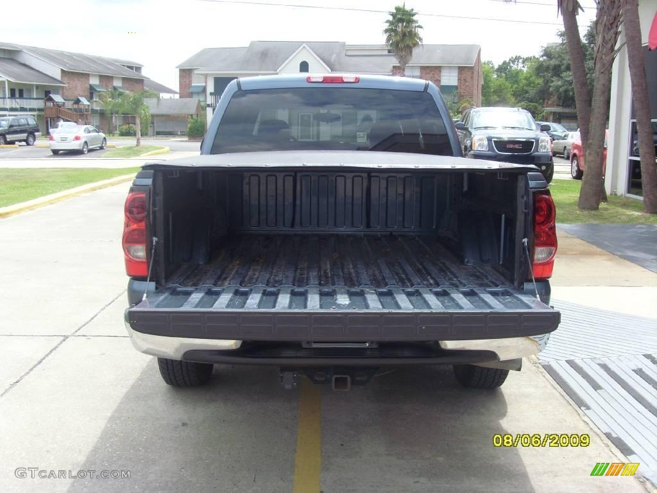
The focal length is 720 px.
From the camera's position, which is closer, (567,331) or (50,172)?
(567,331)

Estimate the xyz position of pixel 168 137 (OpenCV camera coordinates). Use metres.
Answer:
(-15.12, -10.33, 68.12)

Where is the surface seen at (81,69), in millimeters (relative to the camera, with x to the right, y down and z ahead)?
(-23279, -16740, 68062)

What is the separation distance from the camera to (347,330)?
11.0ft

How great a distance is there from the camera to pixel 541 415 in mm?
4598

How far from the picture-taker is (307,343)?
355 cm

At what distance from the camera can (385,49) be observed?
2653 inches

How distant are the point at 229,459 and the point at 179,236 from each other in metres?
1.37

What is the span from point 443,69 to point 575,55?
5038 cm

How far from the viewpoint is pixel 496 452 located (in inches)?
160

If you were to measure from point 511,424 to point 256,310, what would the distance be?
1969mm

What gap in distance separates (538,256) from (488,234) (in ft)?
2.35

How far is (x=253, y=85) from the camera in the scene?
5.71 metres

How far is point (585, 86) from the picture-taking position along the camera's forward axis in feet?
47.0

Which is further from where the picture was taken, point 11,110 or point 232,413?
point 11,110

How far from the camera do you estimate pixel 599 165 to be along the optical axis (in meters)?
13.4

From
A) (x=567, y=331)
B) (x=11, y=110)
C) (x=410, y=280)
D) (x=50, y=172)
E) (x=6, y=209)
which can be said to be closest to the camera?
(x=410, y=280)

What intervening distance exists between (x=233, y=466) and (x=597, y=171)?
11278 mm

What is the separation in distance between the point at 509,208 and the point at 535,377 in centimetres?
172

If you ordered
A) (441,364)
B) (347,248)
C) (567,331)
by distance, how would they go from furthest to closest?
(567,331)
(347,248)
(441,364)

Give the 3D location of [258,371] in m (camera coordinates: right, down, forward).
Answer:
(-0.52, 0.92, 5.34)

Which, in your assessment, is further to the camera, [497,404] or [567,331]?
[567,331]

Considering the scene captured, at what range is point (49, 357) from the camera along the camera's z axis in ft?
18.0
